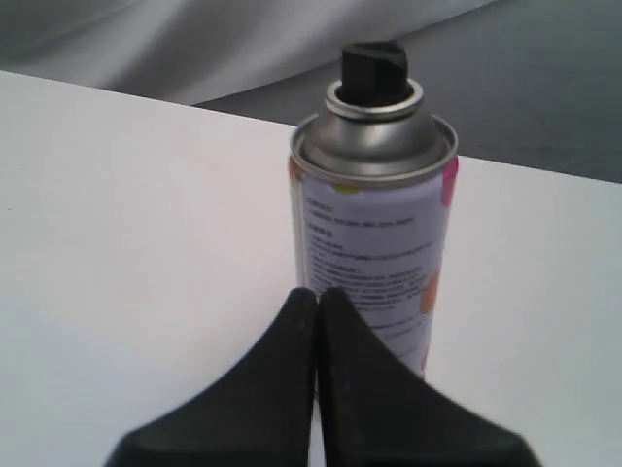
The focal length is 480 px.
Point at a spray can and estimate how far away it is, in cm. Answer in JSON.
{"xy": [374, 160], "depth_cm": 14.6}
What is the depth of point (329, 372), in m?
0.09
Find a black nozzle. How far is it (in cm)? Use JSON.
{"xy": [374, 67], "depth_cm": 14.3}
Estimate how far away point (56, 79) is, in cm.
90.3
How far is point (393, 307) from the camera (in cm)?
17.4
